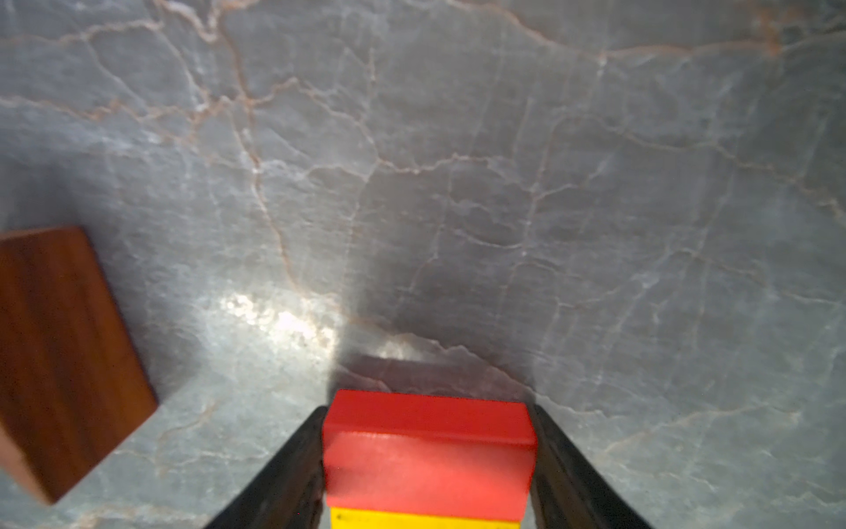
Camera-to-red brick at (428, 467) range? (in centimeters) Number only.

8.1

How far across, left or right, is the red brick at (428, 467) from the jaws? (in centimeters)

0.1 right

